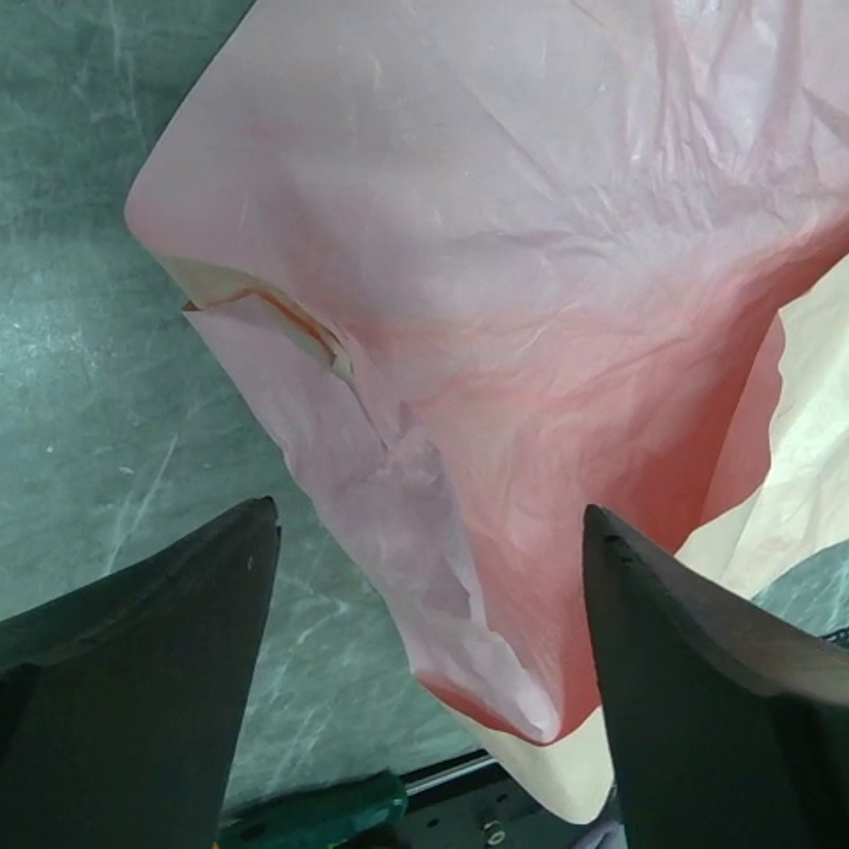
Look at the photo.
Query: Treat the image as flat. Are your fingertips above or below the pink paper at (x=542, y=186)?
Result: Below
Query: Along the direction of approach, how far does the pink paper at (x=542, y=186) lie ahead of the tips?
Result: Around 5.3 inches
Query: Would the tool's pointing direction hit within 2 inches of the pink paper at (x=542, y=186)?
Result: Yep
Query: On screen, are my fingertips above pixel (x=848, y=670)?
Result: Yep
